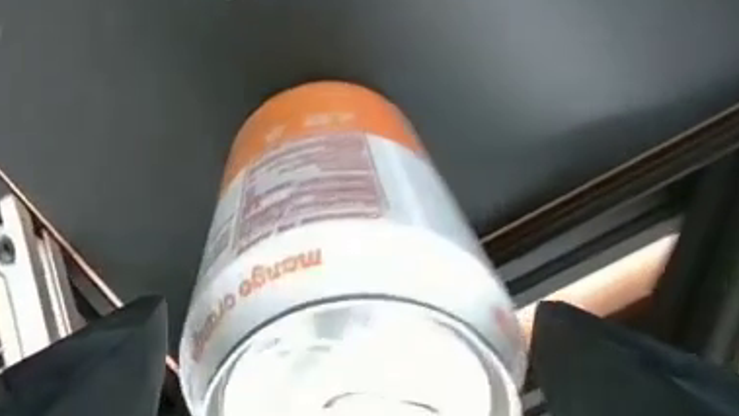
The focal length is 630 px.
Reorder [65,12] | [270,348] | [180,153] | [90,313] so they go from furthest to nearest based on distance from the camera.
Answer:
[90,313] → [180,153] → [65,12] → [270,348]

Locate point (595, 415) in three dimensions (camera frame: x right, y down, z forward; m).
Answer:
(0.031, 0.029, 0.092)

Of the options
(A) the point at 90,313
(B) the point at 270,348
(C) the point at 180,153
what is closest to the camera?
(B) the point at 270,348

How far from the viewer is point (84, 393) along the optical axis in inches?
2.72

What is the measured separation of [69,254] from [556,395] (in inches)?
7.30

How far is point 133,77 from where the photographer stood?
198 millimetres

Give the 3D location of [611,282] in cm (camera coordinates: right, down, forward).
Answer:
(8.8, 2.7, 24.4)

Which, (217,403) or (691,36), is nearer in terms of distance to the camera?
(217,403)

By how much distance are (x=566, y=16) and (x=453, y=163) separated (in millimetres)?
58

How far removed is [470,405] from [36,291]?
0.573 feet

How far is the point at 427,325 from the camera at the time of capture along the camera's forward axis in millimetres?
97

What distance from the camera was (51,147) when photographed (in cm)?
20.4

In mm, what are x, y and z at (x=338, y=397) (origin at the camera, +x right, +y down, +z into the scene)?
(-5, 30, 101)

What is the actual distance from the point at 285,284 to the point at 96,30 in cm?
13.7

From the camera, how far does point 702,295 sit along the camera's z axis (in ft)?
0.580

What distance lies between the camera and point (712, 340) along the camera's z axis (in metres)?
0.167

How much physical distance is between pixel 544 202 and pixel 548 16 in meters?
0.065

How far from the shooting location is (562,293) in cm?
24.3

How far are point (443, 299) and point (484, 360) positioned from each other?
1.2cm

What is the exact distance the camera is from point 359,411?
0.103 meters

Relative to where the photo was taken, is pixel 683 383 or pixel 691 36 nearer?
pixel 683 383

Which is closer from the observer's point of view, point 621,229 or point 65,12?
point 65,12

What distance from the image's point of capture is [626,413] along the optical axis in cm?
8.5
